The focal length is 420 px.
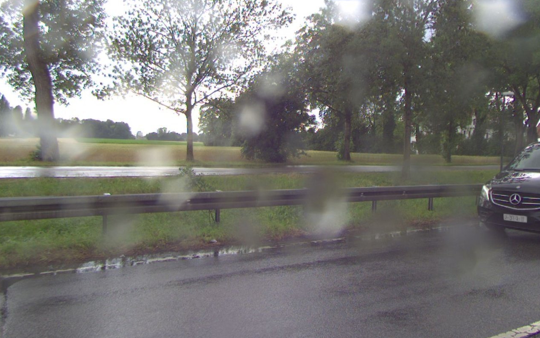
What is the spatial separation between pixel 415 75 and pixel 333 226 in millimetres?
12447

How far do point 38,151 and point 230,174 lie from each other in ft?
37.6

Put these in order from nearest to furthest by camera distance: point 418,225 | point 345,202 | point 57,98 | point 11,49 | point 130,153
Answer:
point 418,225
point 345,202
point 11,49
point 57,98
point 130,153

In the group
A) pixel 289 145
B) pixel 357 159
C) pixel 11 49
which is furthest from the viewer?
pixel 357 159

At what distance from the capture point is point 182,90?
25.0 metres

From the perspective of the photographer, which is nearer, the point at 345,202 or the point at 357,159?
the point at 345,202

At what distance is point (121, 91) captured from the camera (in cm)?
2215

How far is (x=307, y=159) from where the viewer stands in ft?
112

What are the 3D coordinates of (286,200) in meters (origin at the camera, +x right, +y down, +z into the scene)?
(0.32, 0.59, 8.17)

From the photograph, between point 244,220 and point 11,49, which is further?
point 11,49

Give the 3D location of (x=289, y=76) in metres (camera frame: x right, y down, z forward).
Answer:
(1.39, -6.46, 30.11)

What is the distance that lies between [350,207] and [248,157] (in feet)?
67.1

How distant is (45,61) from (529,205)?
76.6 ft

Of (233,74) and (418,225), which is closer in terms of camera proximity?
(418,225)

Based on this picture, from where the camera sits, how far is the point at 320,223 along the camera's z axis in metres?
8.13

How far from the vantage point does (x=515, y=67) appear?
2642 centimetres

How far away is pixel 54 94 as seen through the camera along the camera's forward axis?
23324 millimetres

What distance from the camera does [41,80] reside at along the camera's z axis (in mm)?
20906

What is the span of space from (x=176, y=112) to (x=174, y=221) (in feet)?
58.5

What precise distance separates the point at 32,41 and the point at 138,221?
17.1m

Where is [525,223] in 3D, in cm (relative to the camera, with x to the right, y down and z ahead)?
(501, 103, 835)

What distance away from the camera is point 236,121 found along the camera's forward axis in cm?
2927

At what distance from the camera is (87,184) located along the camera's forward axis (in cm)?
1257
